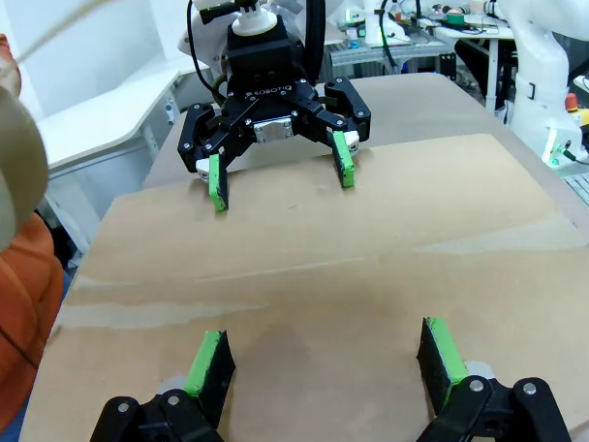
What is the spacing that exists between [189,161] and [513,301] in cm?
24.2

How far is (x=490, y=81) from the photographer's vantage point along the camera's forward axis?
160.1cm

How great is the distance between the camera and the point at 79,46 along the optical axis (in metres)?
1.478

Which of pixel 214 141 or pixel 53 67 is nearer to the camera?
pixel 214 141

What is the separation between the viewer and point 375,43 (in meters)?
1.496

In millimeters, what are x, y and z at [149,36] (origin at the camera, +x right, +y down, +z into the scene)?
(-1082, -1383, 2226)

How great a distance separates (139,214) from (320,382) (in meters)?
0.204

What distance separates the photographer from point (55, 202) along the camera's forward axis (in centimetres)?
152.9

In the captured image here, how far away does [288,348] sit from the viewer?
15.5 centimetres

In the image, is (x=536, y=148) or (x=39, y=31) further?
(x=39, y=31)

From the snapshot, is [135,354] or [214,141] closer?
[135,354]

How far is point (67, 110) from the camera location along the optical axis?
1119 millimetres

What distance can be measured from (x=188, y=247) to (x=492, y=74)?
1.934m

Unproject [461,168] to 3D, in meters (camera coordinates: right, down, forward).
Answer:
(0.129, -0.041, 0.249)

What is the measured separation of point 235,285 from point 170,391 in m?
0.097

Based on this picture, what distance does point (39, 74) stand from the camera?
1.206m

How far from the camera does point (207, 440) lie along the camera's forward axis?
0.247 ft
